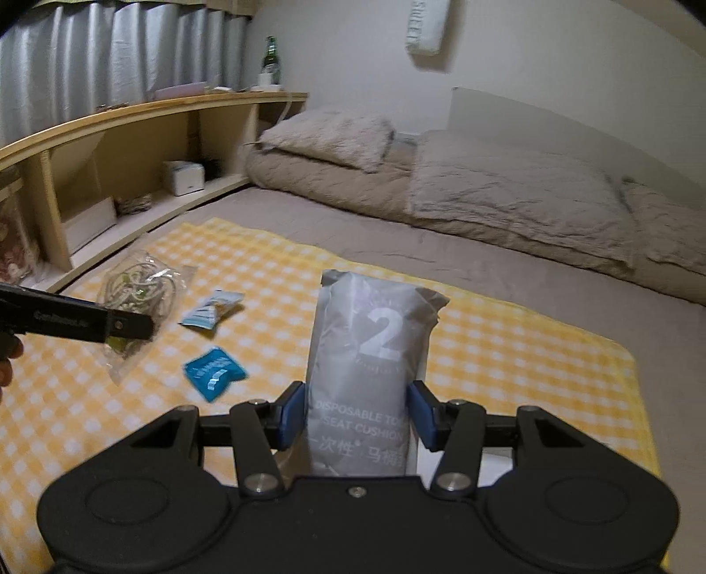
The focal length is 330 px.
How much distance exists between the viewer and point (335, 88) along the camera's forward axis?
42.42 inches

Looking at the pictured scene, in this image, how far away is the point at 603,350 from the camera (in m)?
0.480

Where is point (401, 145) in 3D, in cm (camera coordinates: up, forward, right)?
(52.6, 98.1, 13.2)

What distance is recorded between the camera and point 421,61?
3.050 ft

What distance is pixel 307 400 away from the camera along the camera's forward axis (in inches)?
5.08

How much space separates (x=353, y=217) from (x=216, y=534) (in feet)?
2.883

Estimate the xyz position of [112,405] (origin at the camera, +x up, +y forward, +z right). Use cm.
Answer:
(-12.1, 30.6, -30.5)

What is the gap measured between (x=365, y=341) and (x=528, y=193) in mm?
875

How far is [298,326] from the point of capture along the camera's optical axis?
496 millimetres

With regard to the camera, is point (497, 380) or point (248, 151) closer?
point (497, 380)

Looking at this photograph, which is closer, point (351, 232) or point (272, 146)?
point (351, 232)

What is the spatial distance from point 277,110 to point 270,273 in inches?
30.86

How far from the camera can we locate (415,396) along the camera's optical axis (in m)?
0.122

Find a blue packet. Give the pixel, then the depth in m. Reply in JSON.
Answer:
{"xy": [214, 373], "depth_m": 0.376}

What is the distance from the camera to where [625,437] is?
0.333 metres

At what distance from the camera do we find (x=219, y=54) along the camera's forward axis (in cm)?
90.4

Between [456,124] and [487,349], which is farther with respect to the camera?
[456,124]

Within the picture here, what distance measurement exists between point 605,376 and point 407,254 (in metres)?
0.486
